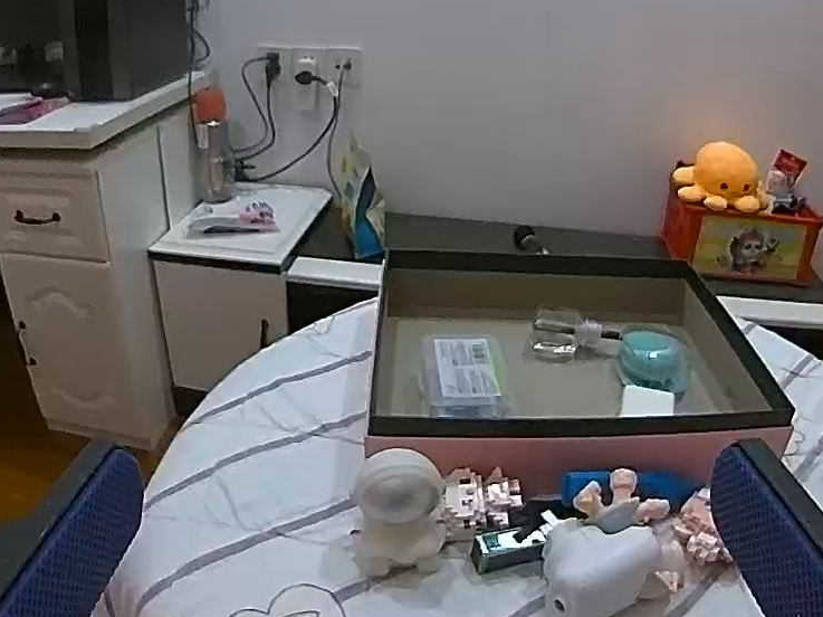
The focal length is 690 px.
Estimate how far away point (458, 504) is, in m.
0.375
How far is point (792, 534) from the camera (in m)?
0.079
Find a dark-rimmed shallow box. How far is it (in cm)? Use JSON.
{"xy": [563, 420], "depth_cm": 39.1}
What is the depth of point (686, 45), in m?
1.409
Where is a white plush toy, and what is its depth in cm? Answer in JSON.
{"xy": [395, 491], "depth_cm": 34.4}
